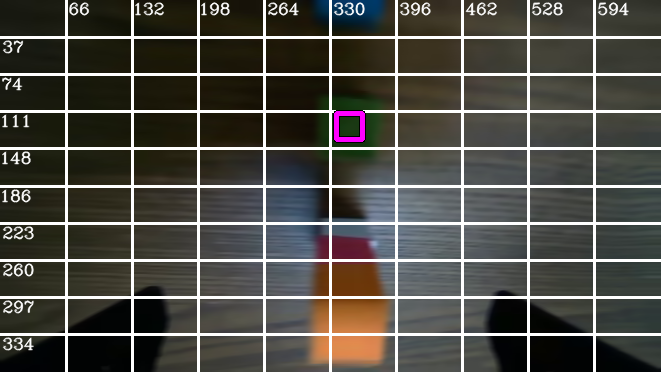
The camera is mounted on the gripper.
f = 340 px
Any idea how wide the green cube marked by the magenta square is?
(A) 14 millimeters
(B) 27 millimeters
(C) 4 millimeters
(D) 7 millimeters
(B) 27 millimeters
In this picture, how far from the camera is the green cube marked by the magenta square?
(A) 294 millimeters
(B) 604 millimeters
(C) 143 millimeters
(C) 143 millimeters
